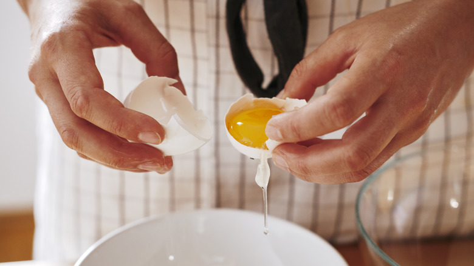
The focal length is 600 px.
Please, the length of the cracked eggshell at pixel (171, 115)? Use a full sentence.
Measured end to end, the cracked eggshell at pixel (171, 115) is approximately 4.8 cm.

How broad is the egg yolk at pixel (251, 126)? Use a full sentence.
The true width of the egg yolk at pixel (251, 126) is 3.0 cm.

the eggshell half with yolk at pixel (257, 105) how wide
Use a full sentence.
The width of the eggshell half with yolk at pixel (257, 105) is 4.1 cm.

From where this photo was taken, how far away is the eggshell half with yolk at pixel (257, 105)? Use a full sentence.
The eggshell half with yolk at pixel (257, 105) appears at a camera distance of 34.8 cm.

